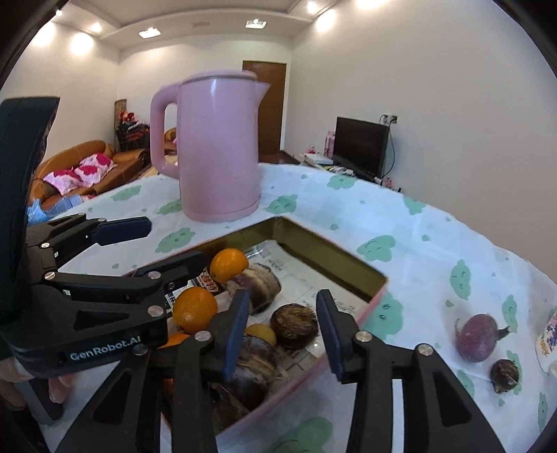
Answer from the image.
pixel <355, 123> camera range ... 1.65 meters
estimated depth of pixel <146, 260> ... 0.23 meters
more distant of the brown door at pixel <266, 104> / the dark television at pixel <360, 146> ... the brown door
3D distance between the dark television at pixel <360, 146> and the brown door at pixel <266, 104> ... 2.85 meters
